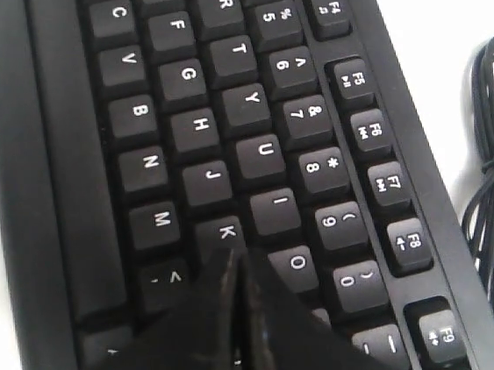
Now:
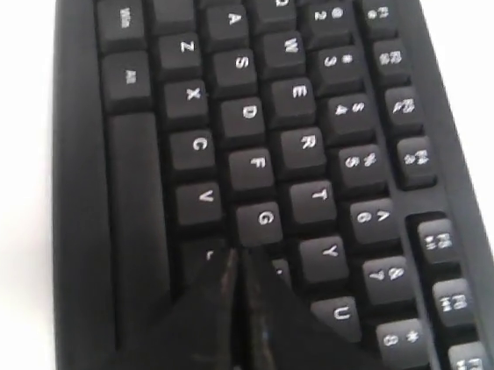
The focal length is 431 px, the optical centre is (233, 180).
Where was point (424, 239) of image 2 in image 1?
[339, 80]
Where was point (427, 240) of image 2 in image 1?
[342, 81]
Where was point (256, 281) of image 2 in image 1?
on the gripper
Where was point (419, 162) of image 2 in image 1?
[333, 11]
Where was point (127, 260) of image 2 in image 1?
[56, 124]
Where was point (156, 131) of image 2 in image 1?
[75, 1]
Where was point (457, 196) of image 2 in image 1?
[371, 41]
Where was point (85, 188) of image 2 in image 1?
[10, 63]
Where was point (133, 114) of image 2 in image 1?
out of view
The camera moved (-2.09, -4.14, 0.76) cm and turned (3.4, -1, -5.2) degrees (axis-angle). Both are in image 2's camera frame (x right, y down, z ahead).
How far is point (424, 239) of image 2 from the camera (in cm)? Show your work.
Same point in image 1: (339, 80)
Lens distortion: small
Corrected for the turn = (339, 80) rotated by (-3.4, 1, 5.2) degrees = (353, 116)
Disparity in y = 116 − 239 = -123 px
Pixels from centre = 116 − 180 = -64 px
Depth = (focal length × move down − pixels from centre × move ahead) / disparity = (431 × (-4.14) − (-64) × 0.76) / (-123) = (-1784.34 − (-48.64)) / (-123) = -1735.7 / (-123) = 14.1 cm
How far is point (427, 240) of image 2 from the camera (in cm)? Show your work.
Same point in image 1: (342, 81)
Lens distortion: small
Corrected for the turn = (342, 81) rotated by (-3.4, 1, 5.2) degrees = (356, 118)
Disparity in y = 118 − 240 = -122 px
Pixels from centre = 118 − 180 = -62 px
Depth = (focal length × move down − pixels from centre × move ahead) / disparity = (431 × (-4.14) − (-62) × 0.76) / (-122) = (-1784.34 − (-47.12)) / (-122) = -1737.22 / (-122) = 14.2 cm
